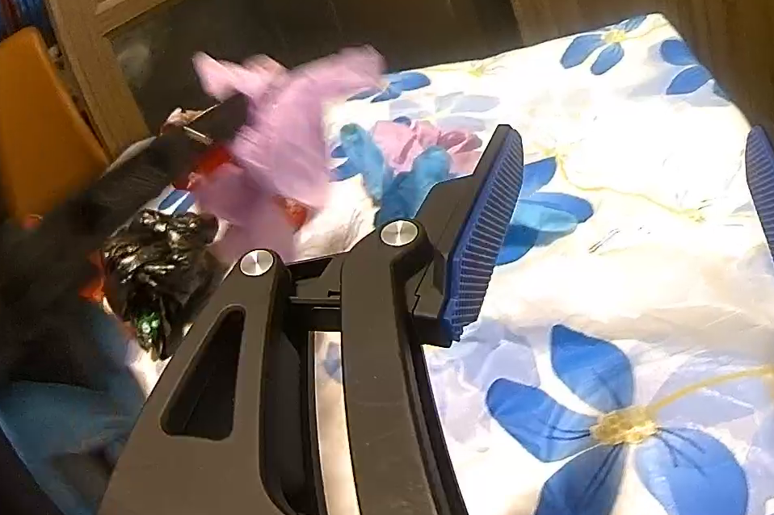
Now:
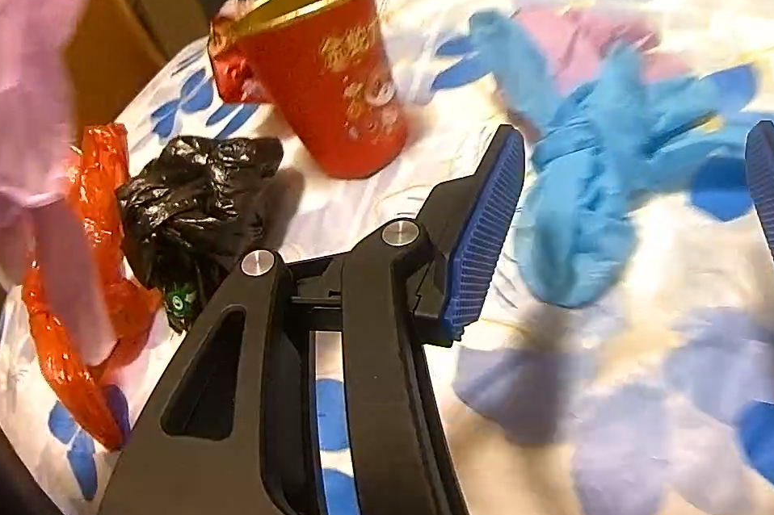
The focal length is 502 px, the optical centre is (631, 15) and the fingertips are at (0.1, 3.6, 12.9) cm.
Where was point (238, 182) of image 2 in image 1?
[189, 242]
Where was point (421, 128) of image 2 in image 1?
[318, 210]
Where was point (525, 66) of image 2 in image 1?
[373, 166]
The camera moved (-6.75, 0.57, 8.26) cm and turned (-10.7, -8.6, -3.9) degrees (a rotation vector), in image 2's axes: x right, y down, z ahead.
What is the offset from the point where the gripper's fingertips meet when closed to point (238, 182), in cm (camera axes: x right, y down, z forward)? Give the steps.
Match in image 1: (189, 242)
Lens distortion: too large to triangulate
Estimated depth ≈ 15.3 cm
Right of the camera ≈ -16.5 cm
Down from the camera ≈ 7.0 cm
Offset = (right, down, depth) - fingertips = (-16.5, 7.0, 15.3) - (0.1, 3.6, 12.9) = (-16.6, 3.4, 2.4) cm
Would closing now pinch that exact spot? no
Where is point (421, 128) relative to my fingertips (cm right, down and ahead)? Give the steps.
Match in image 1: (318, 210)
Lens distortion: too large to triangulate
Estimated depth ≈ 22.7 cm
Right of the camera ≈ -10.4 cm
Down from the camera ≈ 5.6 cm
Offset = (right, down, depth) - fingertips = (-10.4, 5.6, 22.7) - (0.1, 3.6, 12.9) = (-10.5, 2.0, 9.8) cm
Would closing now pinch that exact spot? no
